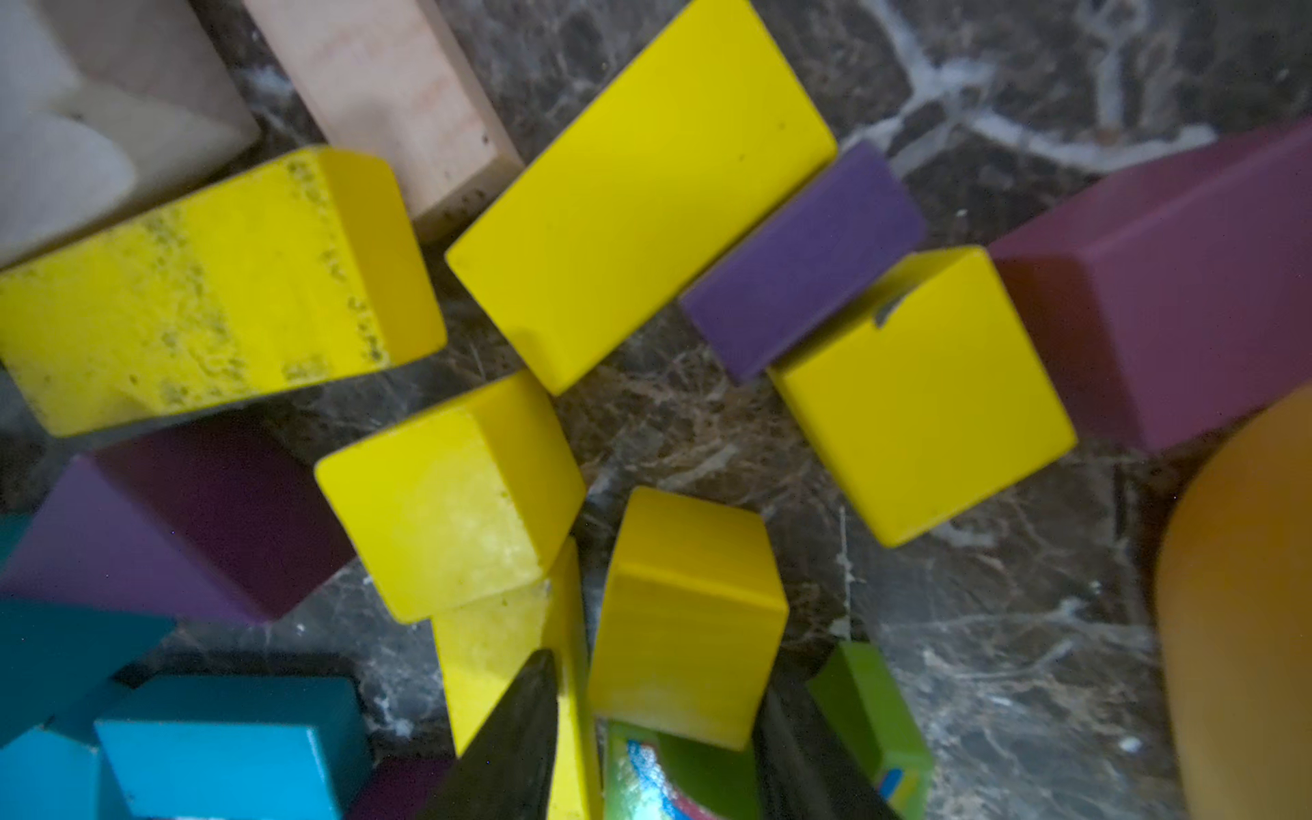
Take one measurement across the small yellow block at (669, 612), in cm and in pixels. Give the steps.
Real size ~ 3.1 cm
Edges: (604, 596), (780, 640)
Size in the image = sqrt((780 - 604)**2 + (640 - 596)**2) = 181 px
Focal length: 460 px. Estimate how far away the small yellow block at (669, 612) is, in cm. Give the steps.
Depth = focal length * real size / size in the image = 460 * 3.1 / 181 = 7.9 cm
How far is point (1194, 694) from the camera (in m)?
0.086
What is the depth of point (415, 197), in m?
0.077
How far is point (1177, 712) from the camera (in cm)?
9.3
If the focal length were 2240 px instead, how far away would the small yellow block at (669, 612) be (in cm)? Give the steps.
Depth = focal length * real size / size in the image = 2240 * 3.1 / 181 = 38.4 cm
